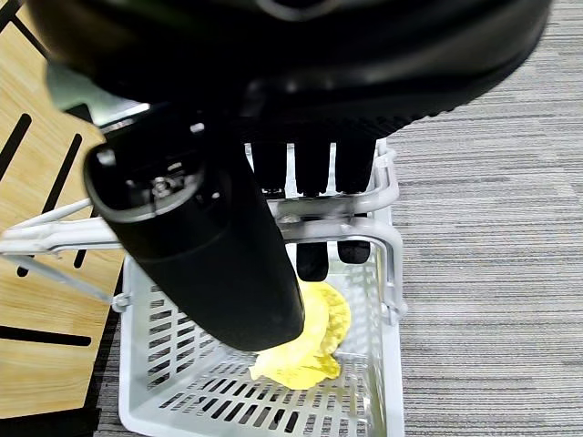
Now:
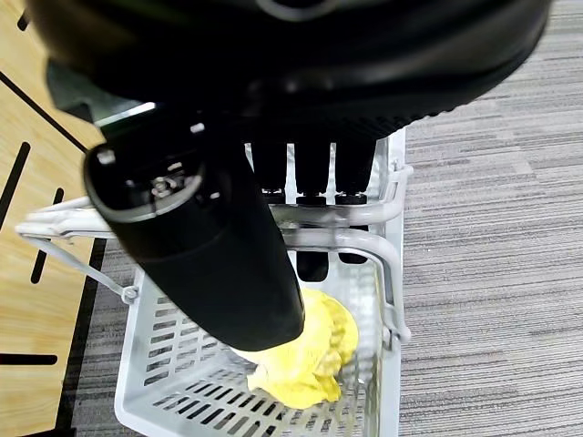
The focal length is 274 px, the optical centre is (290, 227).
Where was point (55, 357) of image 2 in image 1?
[89, 339]
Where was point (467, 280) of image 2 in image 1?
[499, 302]
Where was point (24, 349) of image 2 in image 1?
[62, 329]
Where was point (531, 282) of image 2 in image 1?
[567, 309]
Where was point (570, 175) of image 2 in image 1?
out of view
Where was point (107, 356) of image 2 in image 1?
hidden
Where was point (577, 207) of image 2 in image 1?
out of view
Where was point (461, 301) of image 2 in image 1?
[491, 323]
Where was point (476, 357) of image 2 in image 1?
[504, 382]
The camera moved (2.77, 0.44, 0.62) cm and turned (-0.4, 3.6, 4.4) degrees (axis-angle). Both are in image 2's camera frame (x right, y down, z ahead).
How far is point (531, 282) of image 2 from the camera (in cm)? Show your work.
Match in image 1: (567, 309)
Lens distortion: small
With the camera's turn undone = (567, 309) rotated by (0.4, -3.6, -4.4) degrees = (539, 283)
Parallax in x = 539 - 531 = 8 px, too small to triangulate
Estimated depth ≈ 59.5 cm
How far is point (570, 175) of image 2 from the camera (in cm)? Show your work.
Match in image 1: out of view, so can't triangulate
Estimated depth ≈ 70.6 cm
